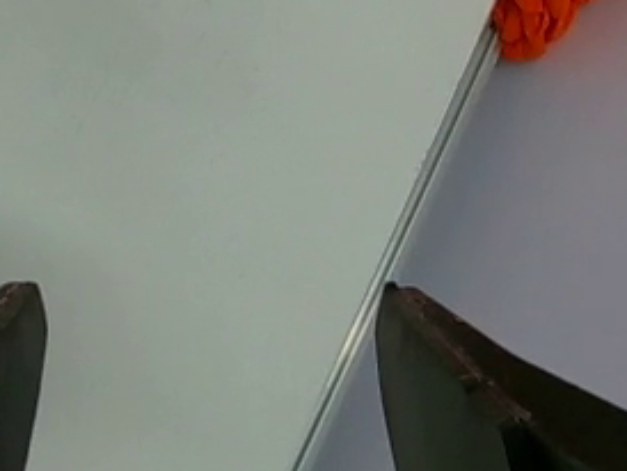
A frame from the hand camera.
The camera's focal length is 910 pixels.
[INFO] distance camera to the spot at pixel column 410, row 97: 504 millimetres.
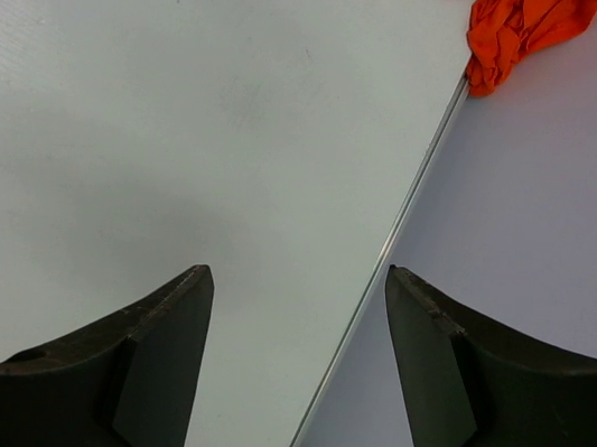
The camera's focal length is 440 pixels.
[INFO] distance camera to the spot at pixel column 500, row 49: 455 millimetres.
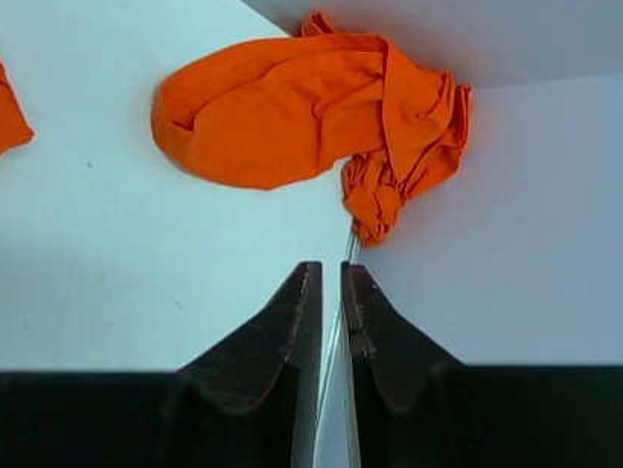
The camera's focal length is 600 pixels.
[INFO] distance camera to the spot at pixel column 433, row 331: 581 millimetres.
